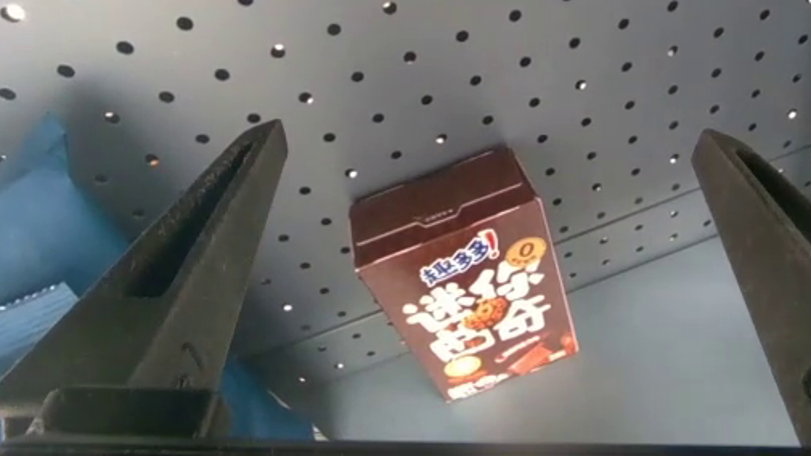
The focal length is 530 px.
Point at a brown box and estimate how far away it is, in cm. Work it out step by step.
Pixel: (456, 265)
Edge pixels: (385, 309), (551, 246)
Apparent span = √((551 − 385)² + (309 − 246)²) = 178 px
Physical span ≈ 8.8 cm
Distance from the camera = focal length × physical span ÷ apparent span = 530 × 8.8 ÷ 178 = 26.2 cm
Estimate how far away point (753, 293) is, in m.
0.102
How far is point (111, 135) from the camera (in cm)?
22.1
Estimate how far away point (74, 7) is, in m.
0.191
